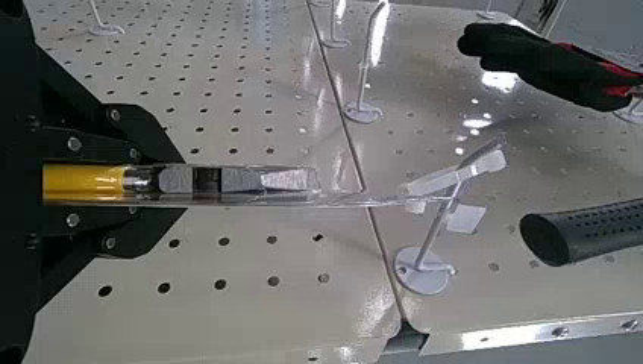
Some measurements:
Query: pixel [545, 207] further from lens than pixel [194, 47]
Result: no
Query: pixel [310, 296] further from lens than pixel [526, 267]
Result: no
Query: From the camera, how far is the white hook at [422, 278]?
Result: 19.5 centimeters
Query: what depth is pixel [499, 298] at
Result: 19.2 centimeters
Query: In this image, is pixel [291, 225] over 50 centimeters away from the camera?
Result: no
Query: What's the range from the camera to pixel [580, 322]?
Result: 19.0 centimeters
